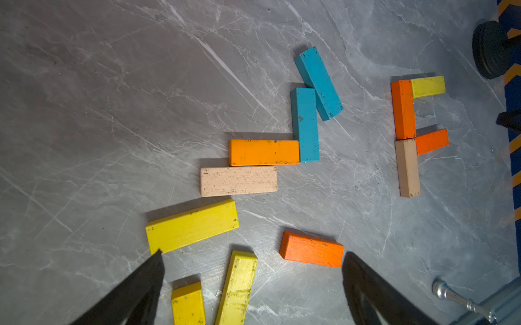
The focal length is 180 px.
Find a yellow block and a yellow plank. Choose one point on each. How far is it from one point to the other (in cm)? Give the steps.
Yellow block: pixel (174, 231), depth ≈ 18.0 cm
Yellow plank: pixel (187, 297), depth ≈ 18.3 cm
Gap across the image ≈ 6.4 cm
Depth gap = 18.3 - 18.0 = 0.3 cm
Distance = sqrt(gap across the image^2 + depth gap^2) = sqrt(6.4^2 + 0.3^2) = 6.4 cm
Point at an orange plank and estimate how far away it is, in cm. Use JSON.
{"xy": [302, 248], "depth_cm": 22.7}
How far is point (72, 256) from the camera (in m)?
0.166
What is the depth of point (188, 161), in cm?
19.9
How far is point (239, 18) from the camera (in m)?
0.222
